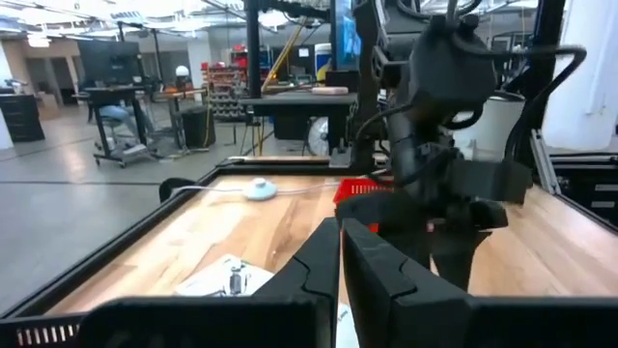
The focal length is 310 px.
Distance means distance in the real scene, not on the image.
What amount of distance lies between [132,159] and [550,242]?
12.457 ft

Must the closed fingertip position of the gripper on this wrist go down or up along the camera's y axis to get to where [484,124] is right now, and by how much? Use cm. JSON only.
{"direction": "up", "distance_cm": 11.7}

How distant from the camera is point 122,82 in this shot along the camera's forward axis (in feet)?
10.210

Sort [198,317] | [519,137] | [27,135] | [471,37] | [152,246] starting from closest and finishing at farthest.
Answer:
[198,317], [471,37], [152,246], [519,137], [27,135]

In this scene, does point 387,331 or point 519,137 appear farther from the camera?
point 519,137

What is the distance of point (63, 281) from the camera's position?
39.8cm

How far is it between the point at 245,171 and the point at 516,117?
60.5cm

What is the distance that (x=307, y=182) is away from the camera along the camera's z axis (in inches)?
29.13

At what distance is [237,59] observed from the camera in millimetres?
4054

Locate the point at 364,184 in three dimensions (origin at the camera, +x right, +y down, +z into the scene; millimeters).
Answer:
(103, 15, 613)

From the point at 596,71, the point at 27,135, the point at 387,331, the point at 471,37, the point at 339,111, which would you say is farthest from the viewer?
the point at 27,135

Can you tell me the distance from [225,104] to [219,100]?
0.295 ft

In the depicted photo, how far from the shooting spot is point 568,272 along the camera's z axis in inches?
15.70

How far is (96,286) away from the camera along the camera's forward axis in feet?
1.359

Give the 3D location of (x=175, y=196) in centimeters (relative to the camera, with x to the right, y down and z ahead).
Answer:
(-27.8, 4.1, 63.6)

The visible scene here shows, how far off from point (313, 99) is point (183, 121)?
9.395 feet

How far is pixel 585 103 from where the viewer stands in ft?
9.375

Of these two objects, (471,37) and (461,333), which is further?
(471,37)

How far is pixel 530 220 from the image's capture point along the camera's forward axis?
52.6 centimetres

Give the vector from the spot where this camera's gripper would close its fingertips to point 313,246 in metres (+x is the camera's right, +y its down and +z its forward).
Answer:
(-0.010, -0.001, -0.028)

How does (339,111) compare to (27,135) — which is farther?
(27,135)

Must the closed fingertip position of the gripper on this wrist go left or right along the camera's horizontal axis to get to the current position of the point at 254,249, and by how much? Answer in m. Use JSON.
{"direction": "left", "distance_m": 0.098}

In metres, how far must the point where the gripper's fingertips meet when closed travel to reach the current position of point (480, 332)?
0.075

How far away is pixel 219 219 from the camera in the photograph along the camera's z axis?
0.581 meters

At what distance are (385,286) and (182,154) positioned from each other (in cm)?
375.6

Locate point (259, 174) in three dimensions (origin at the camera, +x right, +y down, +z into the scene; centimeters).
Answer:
(-13.5, -0.5, 80.6)

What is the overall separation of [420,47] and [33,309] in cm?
48.8
